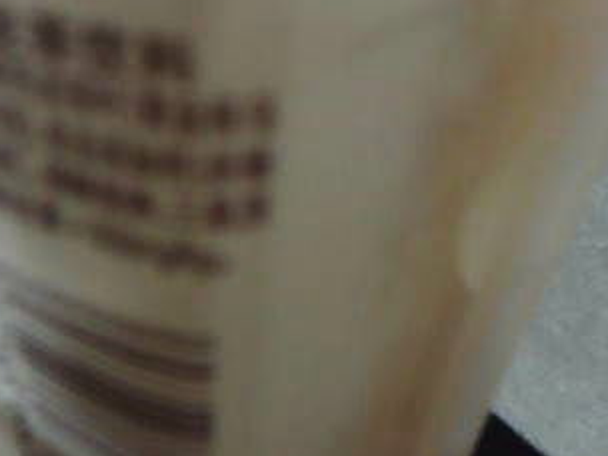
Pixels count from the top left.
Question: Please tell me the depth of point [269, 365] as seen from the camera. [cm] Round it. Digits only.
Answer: 8

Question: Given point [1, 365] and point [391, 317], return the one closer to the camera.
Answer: point [1, 365]

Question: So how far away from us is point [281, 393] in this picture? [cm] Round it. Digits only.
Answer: 7

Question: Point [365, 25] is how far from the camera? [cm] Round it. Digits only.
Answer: 14

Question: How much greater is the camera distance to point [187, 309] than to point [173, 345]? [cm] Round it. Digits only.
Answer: 2

